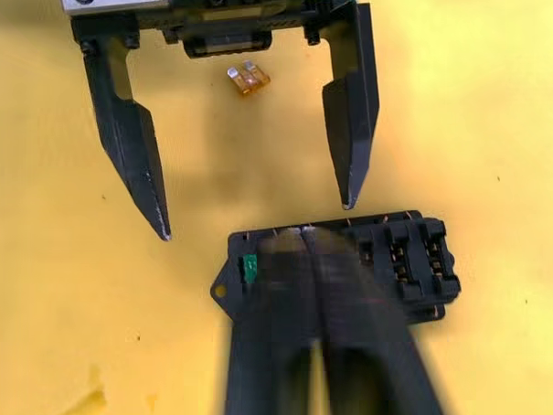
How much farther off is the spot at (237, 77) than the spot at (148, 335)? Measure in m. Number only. 0.029
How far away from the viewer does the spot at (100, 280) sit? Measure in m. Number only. 0.161
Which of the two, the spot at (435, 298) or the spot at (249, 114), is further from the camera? spot at (249, 114)
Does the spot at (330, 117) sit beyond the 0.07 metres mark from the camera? yes
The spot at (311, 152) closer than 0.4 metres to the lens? yes
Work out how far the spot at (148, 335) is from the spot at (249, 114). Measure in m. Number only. 0.118
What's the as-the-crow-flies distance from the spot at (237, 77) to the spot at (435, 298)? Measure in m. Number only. 0.142
